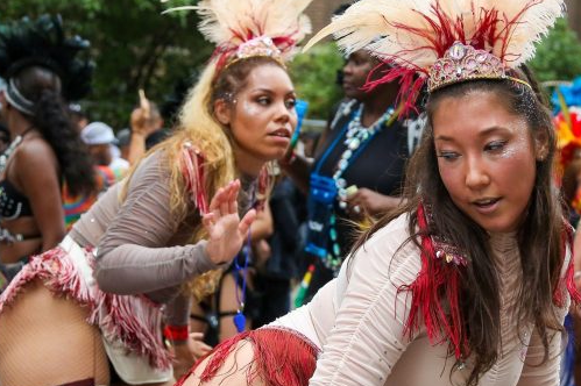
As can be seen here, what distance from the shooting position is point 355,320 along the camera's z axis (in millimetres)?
2129

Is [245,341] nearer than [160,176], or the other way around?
[245,341]

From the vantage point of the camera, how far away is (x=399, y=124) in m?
4.63

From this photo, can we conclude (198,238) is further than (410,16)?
Yes

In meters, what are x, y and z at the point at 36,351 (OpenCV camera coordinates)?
(-0.66, 0.42, 3.07)

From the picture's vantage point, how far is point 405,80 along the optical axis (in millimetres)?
2383

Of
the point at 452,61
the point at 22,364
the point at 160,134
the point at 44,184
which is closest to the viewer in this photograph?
the point at 452,61

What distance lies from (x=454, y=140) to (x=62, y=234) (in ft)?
8.08

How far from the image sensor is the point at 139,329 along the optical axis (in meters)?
3.14

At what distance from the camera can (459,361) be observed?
219 centimetres

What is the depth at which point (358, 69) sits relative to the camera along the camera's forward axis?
193 inches

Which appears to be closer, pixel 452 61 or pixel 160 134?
pixel 452 61

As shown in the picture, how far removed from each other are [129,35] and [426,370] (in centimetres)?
1749

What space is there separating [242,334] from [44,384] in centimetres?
78

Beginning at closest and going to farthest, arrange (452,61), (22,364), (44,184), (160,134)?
(452,61)
(22,364)
(44,184)
(160,134)

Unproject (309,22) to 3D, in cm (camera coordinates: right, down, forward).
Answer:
(6, -54, 372)

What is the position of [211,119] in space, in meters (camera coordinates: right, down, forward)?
(-0.22, -0.21, 3.35)

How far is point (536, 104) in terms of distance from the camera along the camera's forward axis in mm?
2292

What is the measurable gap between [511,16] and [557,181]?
1.34 feet

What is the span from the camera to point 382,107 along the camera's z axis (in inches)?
189

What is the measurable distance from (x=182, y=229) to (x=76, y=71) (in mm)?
1577

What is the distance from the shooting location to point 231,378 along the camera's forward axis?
2328mm

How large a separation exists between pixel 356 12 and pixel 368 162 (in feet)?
7.93
